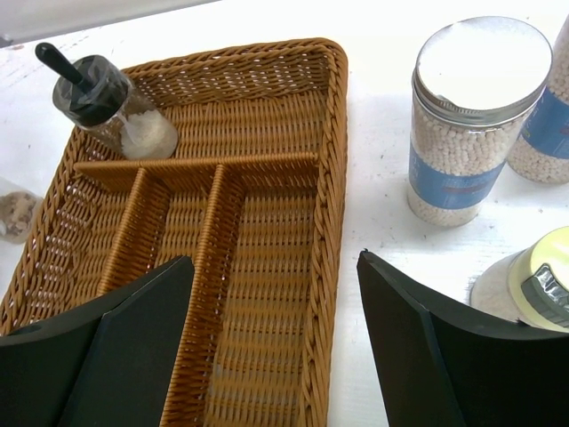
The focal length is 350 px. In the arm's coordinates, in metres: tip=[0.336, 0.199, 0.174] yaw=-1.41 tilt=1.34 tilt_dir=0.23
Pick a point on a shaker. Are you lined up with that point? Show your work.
Shaker: at (98, 97)
Spot straight below the gripper: (322, 305)
Error right in the image ~ -0.173 m
Error up in the image ~ 0.178 m
Image right, in the arm's axes = (cos(yaw), sin(yaw)) = (cos(-1.41), sin(-1.41)) = (0.160, -0.987)
Image up, in the arm's axes = (-sin(yaw), cos(yaw)) = (0.987, 0.160)
Move = error right * image right + error up * image up = -0.173 * (0.160, -0.987) + 0.178 * (0.987, 0.160) = (0.148, 0.199) m
Goal = tip + move = (0.336, 0.199) + (0.148, 0.199) = (0.484, 0.398) m
Distance to move = sqrt(0.148**2 + 0.199**2) = 0.248 m
Lined up (within 0.02 m)? 0.248 >= 0.02, so no
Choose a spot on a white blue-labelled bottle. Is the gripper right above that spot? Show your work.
White blue-labelled bottle: at (538, 156)
Spot straight below the gripper: (322, 305)
Error right in the image ~ 0.160 m
Error up in the image ~ 0.101 m
Image right, in the arm's axes = (cos(yaw), sin(yaw)) = (cos(-1.41), sin(-1.41)) = (0.160, -0.987)
Image up, in the arm's axes = (-sin(yaw), cos(yaw)) = (0.987, 0.160)
Move = error right * image right + error up * image up = 0.160 * (0.160, -0.987) + 0.101 * (0.987, 0.160) = (0.125, -0.142) m
Goal = tip + move = (0.336, 0.199) + (0.125, -0.142) = (0.461, 0.057) m
Distance to move = sqrt(0.125**2 + (-0.142)**2) = 0.189 m
Lined up (within 0.02 m)? 0.189 >= 0.02, so no
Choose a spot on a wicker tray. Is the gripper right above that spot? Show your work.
Wicker tray: at (245, 200)
Spot straight below the gripper: (322, 305)
Error right in the image ~ -0.079 m
Error up in the image ~ 0.116 m
Image right, in the arm's axes = (cos(yaw), sin(yaw)) = (cos(-1.41), sin(-1.41)) = (0.160, -0.987)
Image up, in the arm's axes = (-sin(yaw), cos(yaw)) = (0.987, 0.160)
Move = error right * image right + error up * image up = -0.079 * (0.160, -0.987) + 0.116 * (0.987, 0.160) = (0.102, 0.097) m
Goal = tip + move = (0.336, 0.199) + (0.102, 0.097) = (0.438, 0.296) m
Distance to move = sqrt(0.102**2 + 0.097**2) = 0.141 m
Lined up (within 0.02 m)? 0.141 >= 0.02, so no
